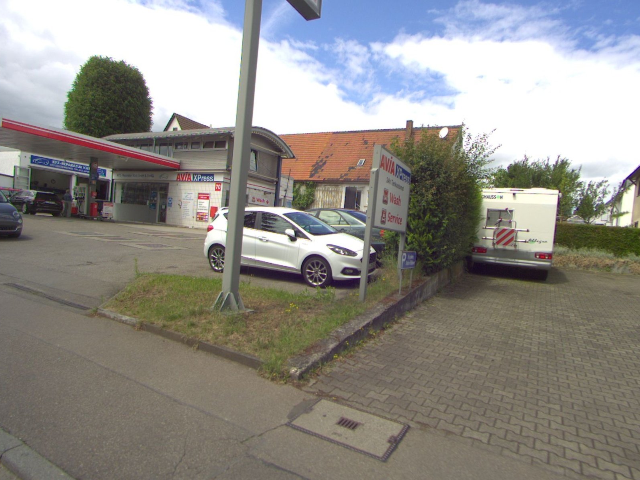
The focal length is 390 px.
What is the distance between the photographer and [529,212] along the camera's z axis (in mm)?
11308

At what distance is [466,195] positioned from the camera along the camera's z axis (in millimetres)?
9673

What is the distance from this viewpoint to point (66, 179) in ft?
148

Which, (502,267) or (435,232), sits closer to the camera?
(435,232)

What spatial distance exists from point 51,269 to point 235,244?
227 inches

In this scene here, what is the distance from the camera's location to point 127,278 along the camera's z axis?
316 inches

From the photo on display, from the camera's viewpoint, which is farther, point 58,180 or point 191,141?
point 58,180

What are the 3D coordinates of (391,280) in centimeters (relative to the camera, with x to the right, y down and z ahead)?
(143, 79, 785)

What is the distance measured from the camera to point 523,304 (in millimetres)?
8258

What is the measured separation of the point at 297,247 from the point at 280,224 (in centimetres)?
161

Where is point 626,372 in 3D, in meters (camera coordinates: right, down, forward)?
(3.75, 1.56, 4.65)

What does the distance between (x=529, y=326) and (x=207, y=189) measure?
2281 cm

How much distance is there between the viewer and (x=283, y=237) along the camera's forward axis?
26.8 feet

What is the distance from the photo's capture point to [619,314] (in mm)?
7864

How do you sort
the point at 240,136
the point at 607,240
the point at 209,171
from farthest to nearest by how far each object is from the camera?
the point at 209,171
the point at 607,240
the point at 240,136

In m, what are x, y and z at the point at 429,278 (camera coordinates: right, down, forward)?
(2.36, 0.79, 8.40)

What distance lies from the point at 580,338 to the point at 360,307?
3491 mm

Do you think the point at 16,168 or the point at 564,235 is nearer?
the point at 564,235

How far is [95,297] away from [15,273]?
2.83m

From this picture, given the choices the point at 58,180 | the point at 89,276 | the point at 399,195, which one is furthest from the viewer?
the point at 58,180

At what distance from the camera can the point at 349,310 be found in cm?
570

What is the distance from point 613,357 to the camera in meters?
5.21

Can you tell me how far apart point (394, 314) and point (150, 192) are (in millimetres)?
31512
